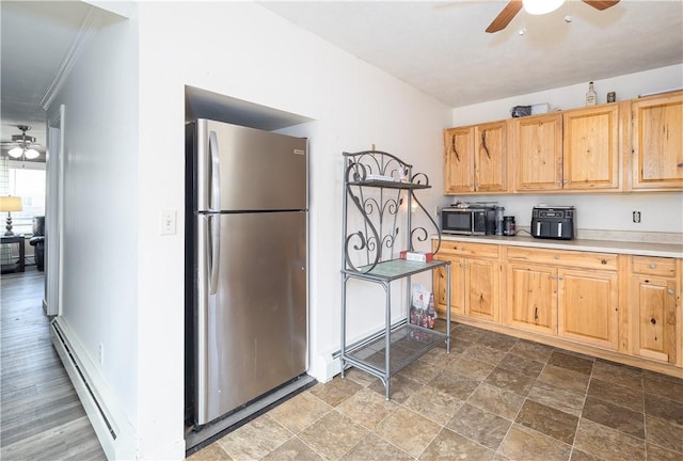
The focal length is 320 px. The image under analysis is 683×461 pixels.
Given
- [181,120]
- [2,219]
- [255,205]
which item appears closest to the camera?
[181,120]

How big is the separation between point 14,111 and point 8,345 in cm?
289

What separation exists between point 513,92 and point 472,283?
2.18 metres

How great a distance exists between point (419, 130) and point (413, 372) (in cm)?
245

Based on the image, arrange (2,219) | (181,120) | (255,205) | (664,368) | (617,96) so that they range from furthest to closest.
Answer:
1. (2,219)
2. (617,96)
3. (664,368)
4. (255,205)
5. (181,120)

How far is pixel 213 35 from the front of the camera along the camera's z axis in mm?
1785

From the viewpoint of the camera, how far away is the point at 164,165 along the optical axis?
1.62 meters

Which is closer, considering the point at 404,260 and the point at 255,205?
the point at 255,205

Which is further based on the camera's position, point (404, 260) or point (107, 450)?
point (404, 260)

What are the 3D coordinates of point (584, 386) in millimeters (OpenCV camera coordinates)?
(1780, 1146, 2355)

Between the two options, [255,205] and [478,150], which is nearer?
[255,205]

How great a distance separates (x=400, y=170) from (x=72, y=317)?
10.6 feet

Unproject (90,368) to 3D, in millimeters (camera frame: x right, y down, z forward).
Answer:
(-1792, 985, 2291)

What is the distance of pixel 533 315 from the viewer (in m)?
3.11

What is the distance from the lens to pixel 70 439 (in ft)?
6.00

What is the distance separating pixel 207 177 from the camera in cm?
179

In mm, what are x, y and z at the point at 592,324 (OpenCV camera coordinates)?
(2192, 824, 2803)

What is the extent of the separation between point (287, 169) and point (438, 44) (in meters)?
1.54

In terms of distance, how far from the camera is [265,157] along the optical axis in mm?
2070

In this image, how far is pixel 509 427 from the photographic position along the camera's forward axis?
1.92 metres

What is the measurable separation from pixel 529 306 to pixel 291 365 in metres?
2.35

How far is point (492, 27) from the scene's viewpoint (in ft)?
6.27

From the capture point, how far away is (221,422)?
1949 mm
